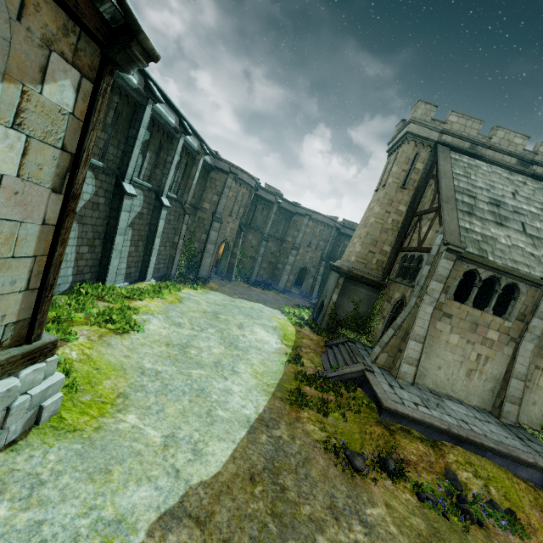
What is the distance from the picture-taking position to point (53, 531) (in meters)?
4.12

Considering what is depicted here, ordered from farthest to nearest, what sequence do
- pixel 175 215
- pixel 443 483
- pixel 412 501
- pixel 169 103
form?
1. pixel 175 215
2. pixel 169 103
3. pixel 443 483
4. pixel 412 501

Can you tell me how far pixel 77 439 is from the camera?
18.5 feet

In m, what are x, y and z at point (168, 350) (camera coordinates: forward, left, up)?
(10.26, 3.89, -3.00)

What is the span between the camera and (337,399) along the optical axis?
11.0 m

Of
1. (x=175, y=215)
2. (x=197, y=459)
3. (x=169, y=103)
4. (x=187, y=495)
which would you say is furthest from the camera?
(x=175, y=215)

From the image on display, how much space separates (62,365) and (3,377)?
2617mm

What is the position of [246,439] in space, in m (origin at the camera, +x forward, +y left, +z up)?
(7.35, 0.68, -4.56)

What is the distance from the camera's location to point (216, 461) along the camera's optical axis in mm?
6355

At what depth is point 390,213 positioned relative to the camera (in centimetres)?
1841

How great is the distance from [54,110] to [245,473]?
788cm

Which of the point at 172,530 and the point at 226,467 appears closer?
the point at 172,530

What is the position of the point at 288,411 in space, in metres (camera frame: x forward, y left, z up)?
(9.34, -0.57, -4.80)

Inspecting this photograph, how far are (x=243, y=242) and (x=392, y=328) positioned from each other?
19.5 m

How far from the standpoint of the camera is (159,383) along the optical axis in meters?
8.31

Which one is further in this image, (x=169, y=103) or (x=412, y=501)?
(x=169, y=103)

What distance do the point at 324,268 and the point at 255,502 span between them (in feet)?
101

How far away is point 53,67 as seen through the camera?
12.5 ft

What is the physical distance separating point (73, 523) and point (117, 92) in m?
13.3

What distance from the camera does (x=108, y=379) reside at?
24.8 ft

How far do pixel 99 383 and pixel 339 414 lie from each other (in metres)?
8.02

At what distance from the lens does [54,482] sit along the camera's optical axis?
477 centimetres

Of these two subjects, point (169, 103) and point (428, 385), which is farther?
point (169, 103)
